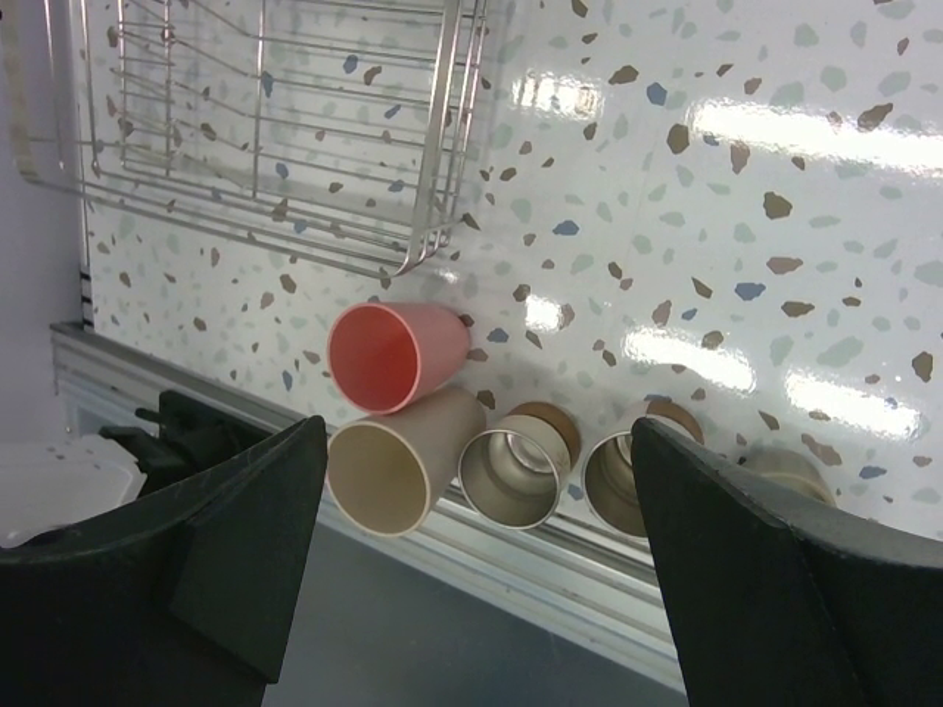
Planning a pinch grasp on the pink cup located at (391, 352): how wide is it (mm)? About 74 millimetres.
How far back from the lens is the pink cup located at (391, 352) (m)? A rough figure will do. The camera is 0.46 metres from the pink cup located at (391, 352).
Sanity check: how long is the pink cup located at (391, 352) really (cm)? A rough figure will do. 10 centimetres.
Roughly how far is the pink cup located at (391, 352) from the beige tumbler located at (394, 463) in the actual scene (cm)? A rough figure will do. Roughly 9 centimetres in a straight line.
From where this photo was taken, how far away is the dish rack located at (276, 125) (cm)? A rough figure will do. It's about 51 centimetres away.
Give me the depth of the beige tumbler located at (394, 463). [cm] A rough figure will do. Roughly 45 centimetres from the viewpoint.
